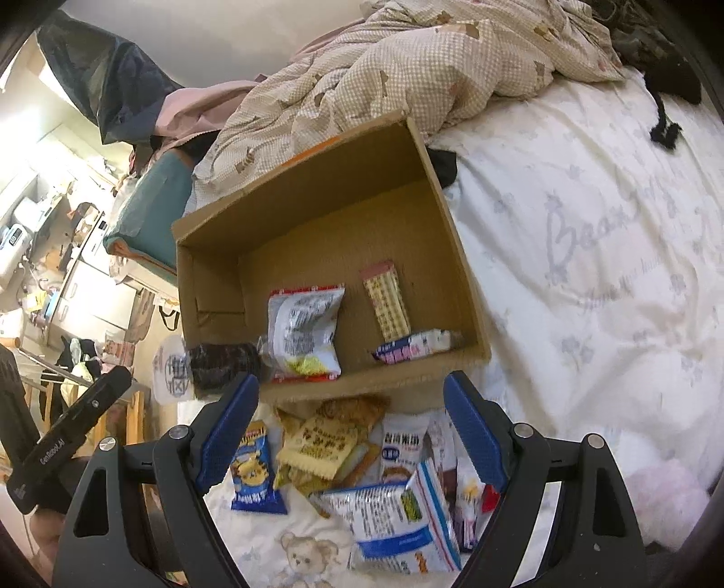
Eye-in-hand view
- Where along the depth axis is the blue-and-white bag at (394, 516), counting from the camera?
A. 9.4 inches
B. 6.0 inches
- B. 6.0 inches
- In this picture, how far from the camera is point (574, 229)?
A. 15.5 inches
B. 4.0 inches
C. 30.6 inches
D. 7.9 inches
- D. 7.9 inches
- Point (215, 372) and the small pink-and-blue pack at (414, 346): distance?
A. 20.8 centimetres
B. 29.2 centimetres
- A. 20.8 centimetres
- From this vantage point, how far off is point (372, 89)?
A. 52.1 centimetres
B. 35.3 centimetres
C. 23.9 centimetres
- B. 35.3 centimetres
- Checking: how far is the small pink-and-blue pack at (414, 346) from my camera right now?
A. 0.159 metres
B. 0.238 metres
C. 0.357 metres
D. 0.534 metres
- B. 0.238 metres
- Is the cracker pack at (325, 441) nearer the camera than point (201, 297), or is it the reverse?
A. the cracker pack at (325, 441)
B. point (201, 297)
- A. the cracker pack at (325, 441)
